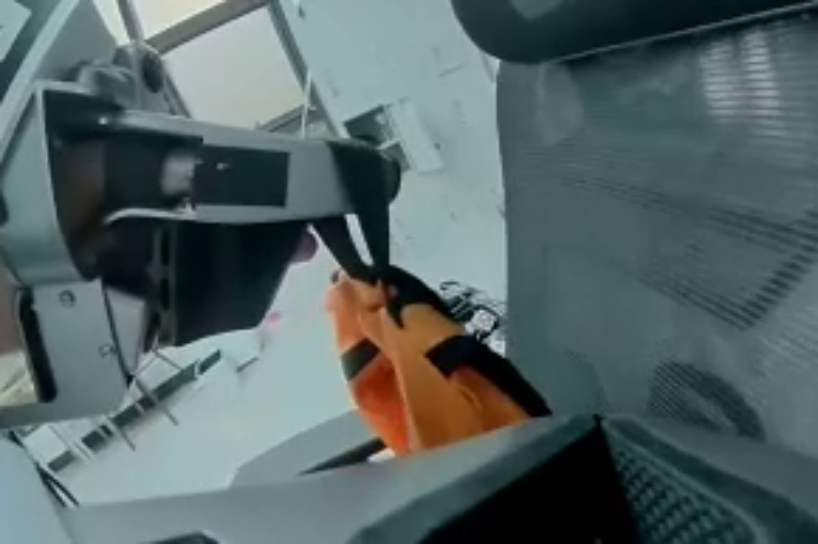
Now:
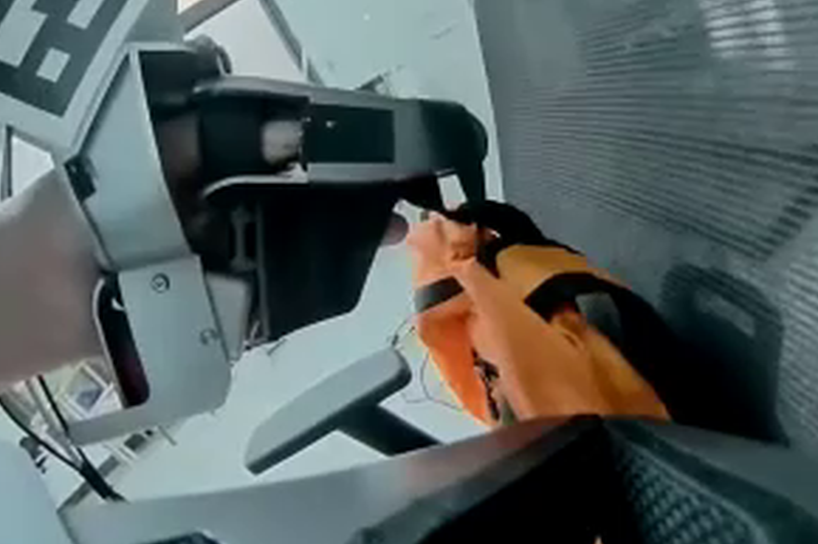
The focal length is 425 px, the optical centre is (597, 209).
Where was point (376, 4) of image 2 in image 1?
[385, 35]
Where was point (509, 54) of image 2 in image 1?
[524, 144]
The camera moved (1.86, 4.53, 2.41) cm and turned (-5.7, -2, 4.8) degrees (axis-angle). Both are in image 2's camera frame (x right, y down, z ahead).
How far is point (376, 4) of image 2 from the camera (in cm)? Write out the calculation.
In image 1: (385, 35)
Lens distortion: too large to triangulate
Depth ≈ 202.0 cm
